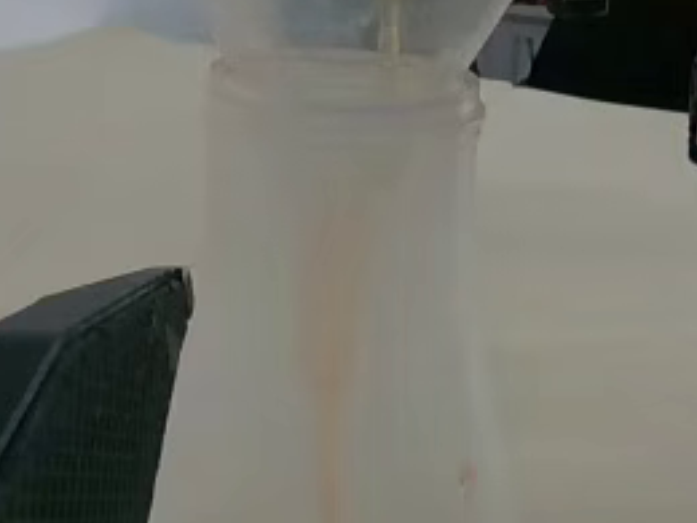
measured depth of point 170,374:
100mm.
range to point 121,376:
87mm.
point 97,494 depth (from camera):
80mm.
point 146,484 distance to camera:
91mm.
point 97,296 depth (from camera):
92mm.
